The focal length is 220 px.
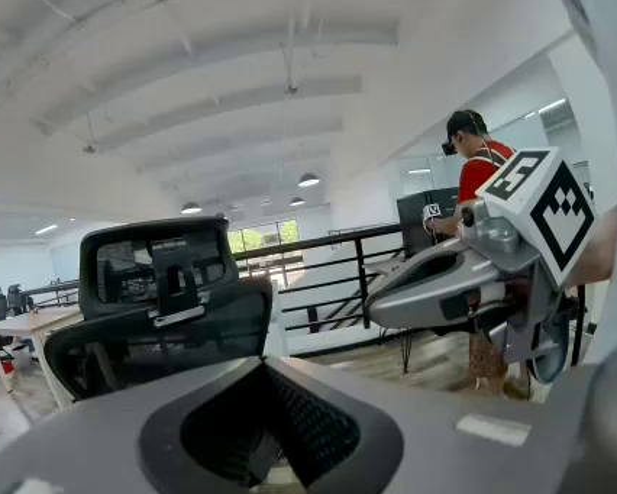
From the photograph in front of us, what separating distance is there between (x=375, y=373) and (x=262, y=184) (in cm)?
412.4

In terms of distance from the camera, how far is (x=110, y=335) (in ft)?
0.849

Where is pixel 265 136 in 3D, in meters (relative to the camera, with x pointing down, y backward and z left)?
(-2.133, -3.897, 0.758)

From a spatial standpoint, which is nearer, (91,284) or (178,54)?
(91,284)

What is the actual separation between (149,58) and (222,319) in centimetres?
325.4

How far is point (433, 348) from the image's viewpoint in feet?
5.489

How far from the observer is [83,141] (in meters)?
2.230

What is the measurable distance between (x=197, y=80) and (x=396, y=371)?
3.977 meters

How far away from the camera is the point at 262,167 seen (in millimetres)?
4533

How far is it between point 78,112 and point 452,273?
4.127 meters

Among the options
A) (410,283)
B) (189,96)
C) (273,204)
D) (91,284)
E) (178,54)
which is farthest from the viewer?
(273,204)

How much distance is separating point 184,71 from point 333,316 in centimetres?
357.1

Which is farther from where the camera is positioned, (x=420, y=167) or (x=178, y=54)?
(x=420, y=167)

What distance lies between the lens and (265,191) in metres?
4.629

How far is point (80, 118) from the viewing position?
1.821m

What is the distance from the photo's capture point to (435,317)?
15.1 centimetres

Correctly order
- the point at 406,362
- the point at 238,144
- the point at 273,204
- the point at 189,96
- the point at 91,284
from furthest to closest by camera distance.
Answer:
1. the point at 273,204
2. the point at 238,144
3. the point at 189,96
4. the point at 406,362
5. the point at 91,284

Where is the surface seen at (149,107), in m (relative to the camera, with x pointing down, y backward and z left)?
(-2.175, -2.423, 2.291)

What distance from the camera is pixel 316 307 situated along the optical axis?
2306mm

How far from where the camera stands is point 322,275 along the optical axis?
7.588 ft

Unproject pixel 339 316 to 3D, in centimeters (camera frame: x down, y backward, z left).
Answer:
(72.8, -227.4, -34.0)

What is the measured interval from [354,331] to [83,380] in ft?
6.995

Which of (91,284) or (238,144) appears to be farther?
(238,144)
